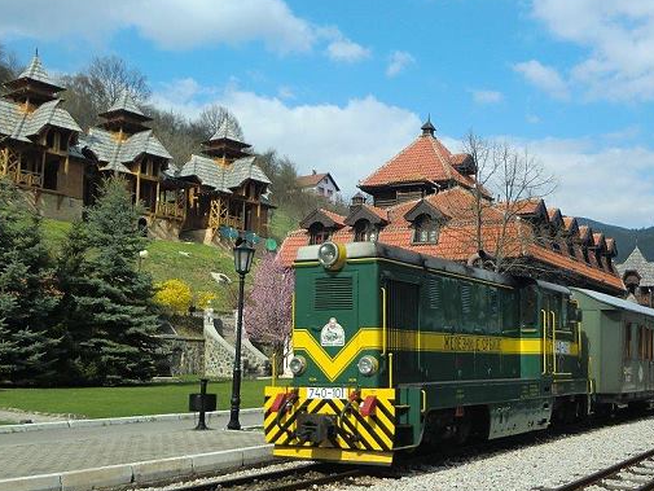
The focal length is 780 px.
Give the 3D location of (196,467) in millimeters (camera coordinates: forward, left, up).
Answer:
(11664, 1923, -3266)

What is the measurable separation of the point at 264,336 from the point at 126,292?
16.6 metres

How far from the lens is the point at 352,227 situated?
4297cm

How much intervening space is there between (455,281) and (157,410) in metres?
10.5

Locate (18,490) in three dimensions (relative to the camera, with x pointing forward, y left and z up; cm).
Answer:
(942, 362, -288)

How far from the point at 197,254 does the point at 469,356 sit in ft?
172

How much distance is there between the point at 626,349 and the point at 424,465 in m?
9.86

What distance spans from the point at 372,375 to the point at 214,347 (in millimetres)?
30726

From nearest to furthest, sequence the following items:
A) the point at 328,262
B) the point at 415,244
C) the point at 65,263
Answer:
the point at 328,262
the point at 65,263
the point at 415,244

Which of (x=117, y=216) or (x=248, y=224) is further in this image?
(x=248, y=224)

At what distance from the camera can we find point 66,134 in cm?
6373

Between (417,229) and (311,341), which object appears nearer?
(311,341)

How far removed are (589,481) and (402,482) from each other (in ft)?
8.60

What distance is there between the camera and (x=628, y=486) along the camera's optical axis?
10605 mm

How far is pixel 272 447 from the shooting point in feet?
43.6

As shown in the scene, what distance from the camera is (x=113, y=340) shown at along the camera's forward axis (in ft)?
98.4

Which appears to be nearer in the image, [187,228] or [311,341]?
[311,341]

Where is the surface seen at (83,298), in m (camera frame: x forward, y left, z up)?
(28.96, 8.80, -1.93)

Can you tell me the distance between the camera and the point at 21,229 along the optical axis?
2744 cm

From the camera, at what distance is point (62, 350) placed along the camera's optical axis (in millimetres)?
27859

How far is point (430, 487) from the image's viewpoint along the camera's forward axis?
34.1 feet

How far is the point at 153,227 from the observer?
228ft

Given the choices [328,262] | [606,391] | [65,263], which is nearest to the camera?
[328,262]
